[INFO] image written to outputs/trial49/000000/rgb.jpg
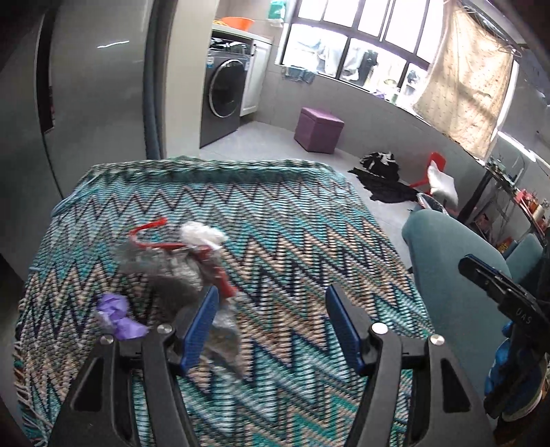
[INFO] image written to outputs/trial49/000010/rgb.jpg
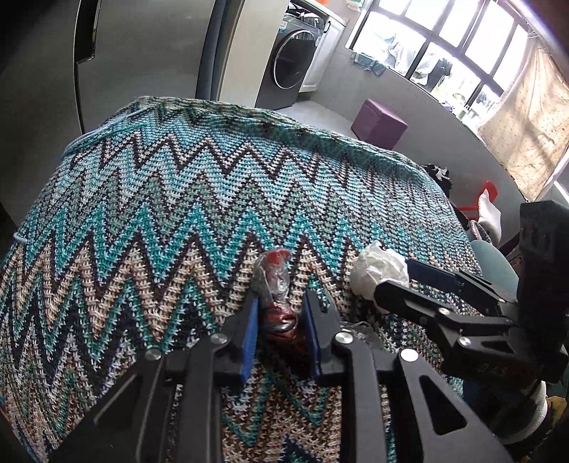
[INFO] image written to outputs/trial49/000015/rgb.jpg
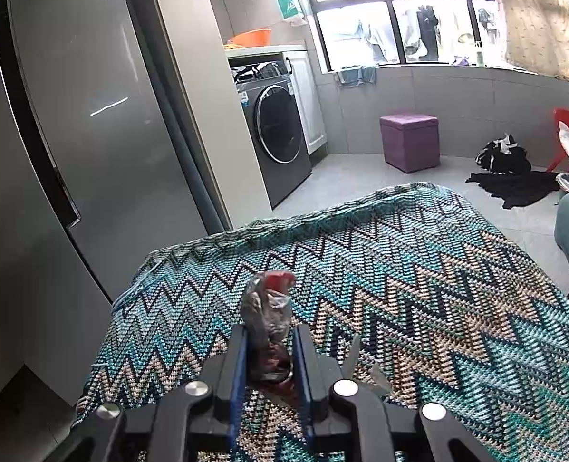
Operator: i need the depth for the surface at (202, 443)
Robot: 2.4 inches
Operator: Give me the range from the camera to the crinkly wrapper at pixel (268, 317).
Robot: 4.7 inches
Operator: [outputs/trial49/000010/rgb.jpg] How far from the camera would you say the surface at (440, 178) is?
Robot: 57.7 inches
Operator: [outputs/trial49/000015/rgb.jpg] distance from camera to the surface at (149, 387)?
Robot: 10.3 inches
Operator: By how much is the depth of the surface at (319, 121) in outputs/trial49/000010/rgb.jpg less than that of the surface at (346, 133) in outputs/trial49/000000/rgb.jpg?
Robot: 11.4 inches
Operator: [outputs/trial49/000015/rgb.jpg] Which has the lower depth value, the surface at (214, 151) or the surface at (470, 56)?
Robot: the surface at (214, 151)
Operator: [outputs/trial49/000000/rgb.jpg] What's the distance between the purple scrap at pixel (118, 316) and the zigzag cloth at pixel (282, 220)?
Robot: 10.2 inches
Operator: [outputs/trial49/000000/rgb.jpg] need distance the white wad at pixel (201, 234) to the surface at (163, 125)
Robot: 38.8 inches
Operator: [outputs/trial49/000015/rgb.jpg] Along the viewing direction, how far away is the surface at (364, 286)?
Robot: 13.3 inches
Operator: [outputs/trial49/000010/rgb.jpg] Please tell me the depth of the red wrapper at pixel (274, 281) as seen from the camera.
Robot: 4.6 inches
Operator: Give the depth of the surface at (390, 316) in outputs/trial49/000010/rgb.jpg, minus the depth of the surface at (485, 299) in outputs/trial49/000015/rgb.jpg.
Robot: -4.3 inches
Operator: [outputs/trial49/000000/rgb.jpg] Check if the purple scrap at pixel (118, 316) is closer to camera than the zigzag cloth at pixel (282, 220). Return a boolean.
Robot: true
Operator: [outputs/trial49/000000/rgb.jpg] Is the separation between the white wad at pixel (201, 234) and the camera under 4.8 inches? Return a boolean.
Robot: false
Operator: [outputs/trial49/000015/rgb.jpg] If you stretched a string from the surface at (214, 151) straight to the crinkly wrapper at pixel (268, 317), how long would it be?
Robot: 44.8 inches
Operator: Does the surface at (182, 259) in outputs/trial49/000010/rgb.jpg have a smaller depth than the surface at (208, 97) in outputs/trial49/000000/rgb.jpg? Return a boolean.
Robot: true
